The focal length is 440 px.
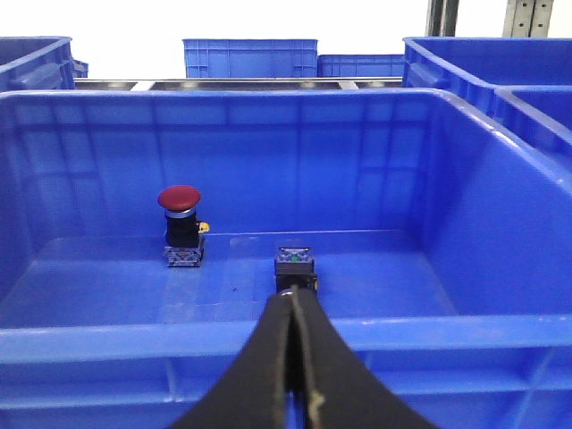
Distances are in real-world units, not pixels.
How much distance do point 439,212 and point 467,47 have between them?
0.375 m

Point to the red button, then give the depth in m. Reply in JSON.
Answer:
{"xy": [180, 198], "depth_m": 0.396}

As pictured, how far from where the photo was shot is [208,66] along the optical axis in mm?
1232

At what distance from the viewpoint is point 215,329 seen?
0.149m

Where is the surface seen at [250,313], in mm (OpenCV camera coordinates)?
(-33, 92, 374)

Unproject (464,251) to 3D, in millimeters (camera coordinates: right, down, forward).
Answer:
(143, 38, 361)

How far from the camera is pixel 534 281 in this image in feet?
0.892

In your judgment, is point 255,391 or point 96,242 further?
point 96,242

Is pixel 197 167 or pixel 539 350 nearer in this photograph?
pixel 539 350

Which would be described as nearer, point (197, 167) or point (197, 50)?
point (197, 167)

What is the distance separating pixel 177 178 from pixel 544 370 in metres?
0.356

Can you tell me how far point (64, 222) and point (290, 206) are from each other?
0.765 feet

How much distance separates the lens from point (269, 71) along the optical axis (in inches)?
48.75

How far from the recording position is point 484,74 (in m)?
0.679

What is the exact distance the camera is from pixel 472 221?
1.138 ft

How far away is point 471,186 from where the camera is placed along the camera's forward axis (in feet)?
1.141

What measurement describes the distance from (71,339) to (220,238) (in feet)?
1.063

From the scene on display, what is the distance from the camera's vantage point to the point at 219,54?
1222mm
